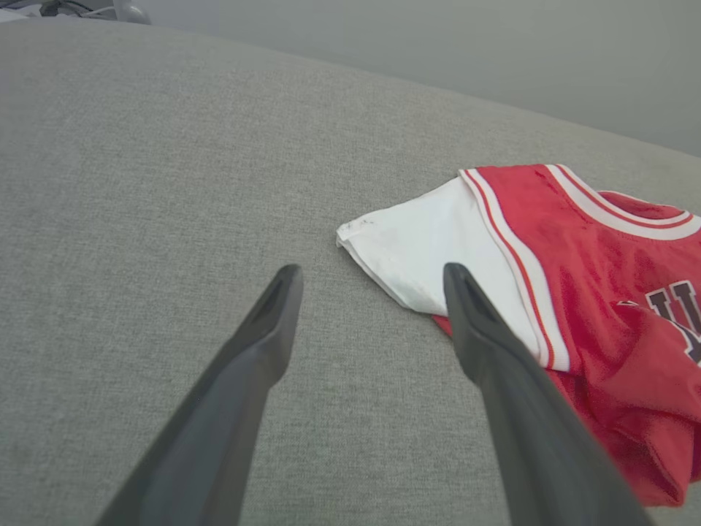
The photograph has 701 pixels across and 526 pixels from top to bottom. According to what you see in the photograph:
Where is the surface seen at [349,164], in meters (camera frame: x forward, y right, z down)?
(0.259, -0.001, -0.073)

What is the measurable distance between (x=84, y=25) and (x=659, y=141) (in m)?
0.890

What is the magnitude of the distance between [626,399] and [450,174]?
18.2 cm

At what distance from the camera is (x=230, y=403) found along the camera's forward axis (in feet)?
0.216

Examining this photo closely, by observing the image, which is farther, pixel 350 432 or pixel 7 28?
pixel 7 28

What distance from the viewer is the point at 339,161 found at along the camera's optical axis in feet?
0.846

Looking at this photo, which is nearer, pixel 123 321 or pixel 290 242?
pixel 123 321

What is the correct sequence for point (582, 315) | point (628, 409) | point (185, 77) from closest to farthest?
1. point (628, 409)
2. point (582, 315)
3. point (185, 77)

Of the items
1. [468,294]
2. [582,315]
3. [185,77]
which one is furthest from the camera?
[185,77]

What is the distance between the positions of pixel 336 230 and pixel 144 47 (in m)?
0.242

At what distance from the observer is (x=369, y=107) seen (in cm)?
30.5

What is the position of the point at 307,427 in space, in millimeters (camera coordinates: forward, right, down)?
(172, -21, 78)

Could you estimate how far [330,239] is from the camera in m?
0.222

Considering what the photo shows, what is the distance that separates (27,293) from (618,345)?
1.017ft

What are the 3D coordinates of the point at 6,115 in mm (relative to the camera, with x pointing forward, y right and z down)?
(229, -232, -99)

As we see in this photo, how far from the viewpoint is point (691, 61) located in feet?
1.663

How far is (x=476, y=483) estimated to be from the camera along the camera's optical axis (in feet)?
0.579

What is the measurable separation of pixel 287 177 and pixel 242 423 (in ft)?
0.642

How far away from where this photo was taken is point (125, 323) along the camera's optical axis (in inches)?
6.95

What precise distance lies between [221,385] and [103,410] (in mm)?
131

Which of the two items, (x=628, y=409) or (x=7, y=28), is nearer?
(x=628, y=409)

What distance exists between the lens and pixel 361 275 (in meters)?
0.214

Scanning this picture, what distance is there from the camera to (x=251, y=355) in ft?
0.247
